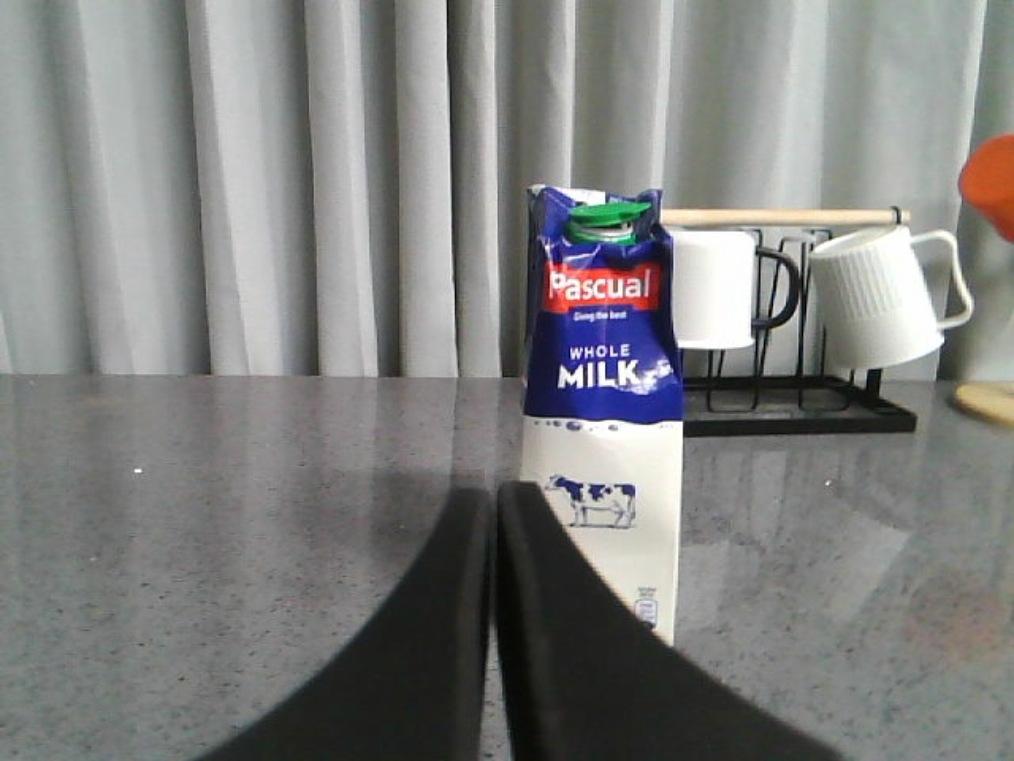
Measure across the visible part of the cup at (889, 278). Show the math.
True span ≈ 10.7 cm
Edge pixels: (878, 229), (908, 360)
Apparent span = sqrt((908 - 878)^2 + (360 - 229)^2) = 134 px
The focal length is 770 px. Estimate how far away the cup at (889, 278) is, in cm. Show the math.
Distance = focal length * true span / apparent span = 770 * 10.7 / 134 = 61.5 cm
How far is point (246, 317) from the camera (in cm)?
76.3
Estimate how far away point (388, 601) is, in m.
0.08
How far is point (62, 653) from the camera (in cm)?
33.9
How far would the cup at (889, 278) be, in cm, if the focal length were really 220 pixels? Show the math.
Distance = focal length * true span / apparent span = 220 * 10.7 / 134 = 17.6 cm
